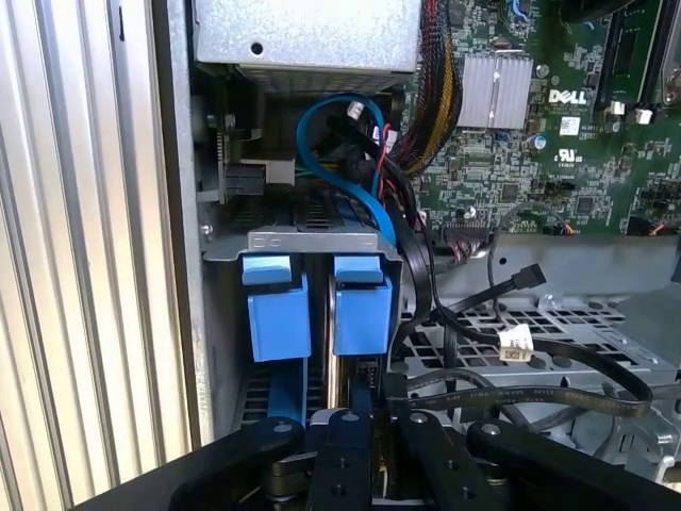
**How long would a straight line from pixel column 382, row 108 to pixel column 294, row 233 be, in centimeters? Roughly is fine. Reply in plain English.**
The distance is about 13 centimetres.

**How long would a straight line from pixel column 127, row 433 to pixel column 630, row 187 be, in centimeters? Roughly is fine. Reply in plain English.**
The distance is about 42 centimetres.

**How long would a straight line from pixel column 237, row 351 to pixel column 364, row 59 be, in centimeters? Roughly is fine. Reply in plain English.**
The distance is about 16 centimetres.

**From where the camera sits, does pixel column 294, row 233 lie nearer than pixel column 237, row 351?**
Yes

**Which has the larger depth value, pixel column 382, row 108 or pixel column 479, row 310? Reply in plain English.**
Pixel column 479, row 310 is more distant.

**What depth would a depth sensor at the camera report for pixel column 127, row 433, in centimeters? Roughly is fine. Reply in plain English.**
I'd say 33 centimetres.

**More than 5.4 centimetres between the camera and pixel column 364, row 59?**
Yes

